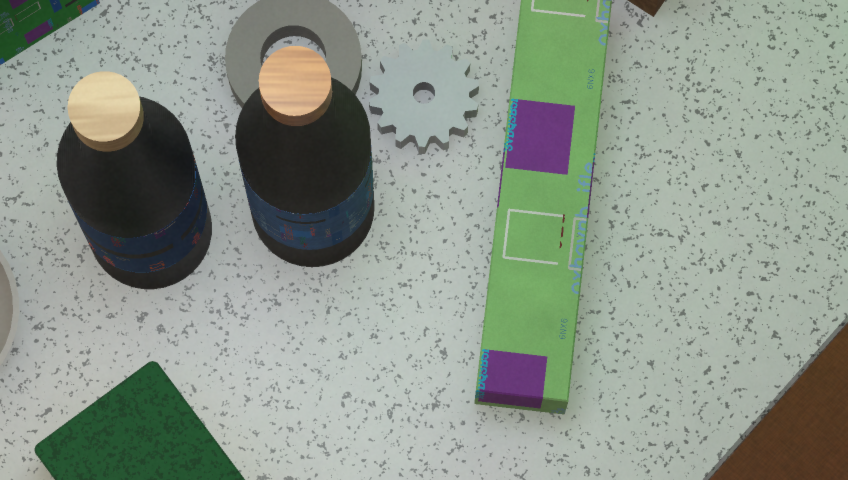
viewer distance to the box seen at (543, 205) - 1.48 metres.
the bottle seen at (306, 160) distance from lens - 1.35 metres.
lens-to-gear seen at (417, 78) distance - 1.52 metres.
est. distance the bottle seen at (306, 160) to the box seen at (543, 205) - 0.17 metres.
